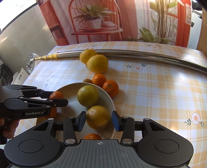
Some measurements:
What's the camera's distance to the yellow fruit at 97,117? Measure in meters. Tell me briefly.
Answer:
Approximately 0.137m.
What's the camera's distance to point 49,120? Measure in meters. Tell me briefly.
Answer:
Approximately 0.082m.
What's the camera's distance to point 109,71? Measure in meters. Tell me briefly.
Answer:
Approximately 0.288m.
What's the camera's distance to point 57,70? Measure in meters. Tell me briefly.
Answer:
Approximately 0.365m.
